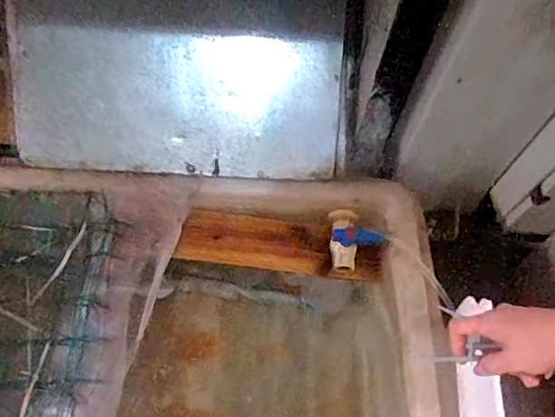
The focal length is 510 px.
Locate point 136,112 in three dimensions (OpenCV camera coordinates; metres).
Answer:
(-0.225, -0.153, 0.814)

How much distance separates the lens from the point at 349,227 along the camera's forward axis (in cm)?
83.7

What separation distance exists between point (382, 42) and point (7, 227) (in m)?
0.65

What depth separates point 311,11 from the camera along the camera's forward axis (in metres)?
0.75

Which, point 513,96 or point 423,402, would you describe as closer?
point 423,402

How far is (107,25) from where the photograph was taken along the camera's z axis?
78.4cm

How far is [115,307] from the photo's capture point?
750 millimetres

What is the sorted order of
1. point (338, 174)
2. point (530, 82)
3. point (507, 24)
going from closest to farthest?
point (507, 24) → point (530, 82) → point (338, 174)

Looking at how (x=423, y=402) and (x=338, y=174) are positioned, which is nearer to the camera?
(x=423, y=402)

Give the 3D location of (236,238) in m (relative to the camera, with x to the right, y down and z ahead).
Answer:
(-0.067, 0.049, 0.828)

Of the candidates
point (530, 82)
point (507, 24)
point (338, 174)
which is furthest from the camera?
point (338, 174)

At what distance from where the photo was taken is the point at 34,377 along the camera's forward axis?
71.5 cm

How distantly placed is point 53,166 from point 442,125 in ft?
2.12

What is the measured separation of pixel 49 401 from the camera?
2.280ft

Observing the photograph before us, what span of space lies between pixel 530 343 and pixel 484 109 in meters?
0.46

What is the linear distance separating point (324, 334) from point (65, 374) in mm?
416

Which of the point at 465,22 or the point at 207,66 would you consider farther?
the point at 207,66

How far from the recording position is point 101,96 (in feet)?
2.64

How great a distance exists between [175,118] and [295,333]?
0.42 meters

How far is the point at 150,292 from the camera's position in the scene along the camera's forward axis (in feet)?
2.54

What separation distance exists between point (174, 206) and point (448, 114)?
0.47 meters

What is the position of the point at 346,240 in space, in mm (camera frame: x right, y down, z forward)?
(110, 51, 810)

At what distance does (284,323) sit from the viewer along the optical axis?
2.942ft
